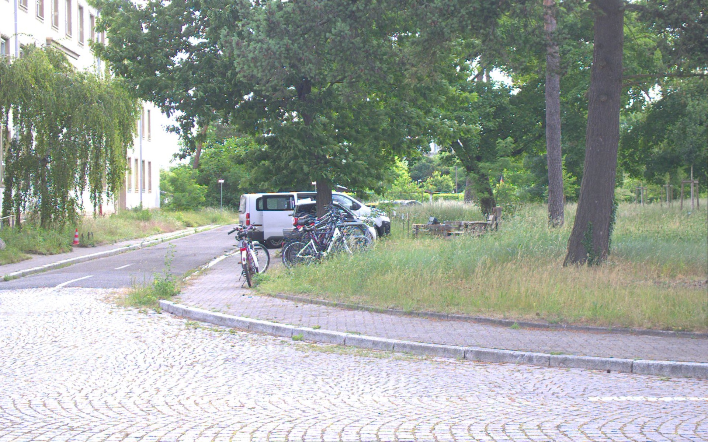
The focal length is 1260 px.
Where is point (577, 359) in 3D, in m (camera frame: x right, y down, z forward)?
(2.13, 1.34, 11.90)

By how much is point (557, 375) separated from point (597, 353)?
3.75 ft

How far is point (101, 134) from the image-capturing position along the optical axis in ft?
141

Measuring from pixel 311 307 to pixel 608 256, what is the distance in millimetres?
6302

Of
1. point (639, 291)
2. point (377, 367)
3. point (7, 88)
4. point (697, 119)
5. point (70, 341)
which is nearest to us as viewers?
point (377, 367)

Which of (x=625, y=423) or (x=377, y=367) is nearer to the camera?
(x=625, y=423)

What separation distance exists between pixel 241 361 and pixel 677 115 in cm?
5336

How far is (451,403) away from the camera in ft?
30.8

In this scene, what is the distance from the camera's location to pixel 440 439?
7.80 meters

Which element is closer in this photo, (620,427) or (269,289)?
(620,427)

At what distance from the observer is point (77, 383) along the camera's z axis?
10.6 m

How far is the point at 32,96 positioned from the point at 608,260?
87.8 ft

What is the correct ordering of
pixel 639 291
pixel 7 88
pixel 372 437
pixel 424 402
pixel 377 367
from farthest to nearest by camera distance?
1. pixel 7 88
2. pixel 639 291
3. pixel 377 367
4. pixel 424 402
5. pixel 372 437

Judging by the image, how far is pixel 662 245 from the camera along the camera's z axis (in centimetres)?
2209

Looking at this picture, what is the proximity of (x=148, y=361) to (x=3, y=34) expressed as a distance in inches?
1413

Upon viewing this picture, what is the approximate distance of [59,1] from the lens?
2150 inches

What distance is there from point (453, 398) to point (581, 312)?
16.9 feet

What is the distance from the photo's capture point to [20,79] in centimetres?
4238

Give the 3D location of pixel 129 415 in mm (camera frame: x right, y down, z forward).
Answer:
(-1544, 1380, 8800)

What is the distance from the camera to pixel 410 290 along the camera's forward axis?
17.1 metres

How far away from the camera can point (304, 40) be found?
54.9 feet

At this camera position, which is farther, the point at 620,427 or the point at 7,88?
the point at 7,88

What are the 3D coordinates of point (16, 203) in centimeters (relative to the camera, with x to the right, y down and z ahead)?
(-1153, -43, 4347)
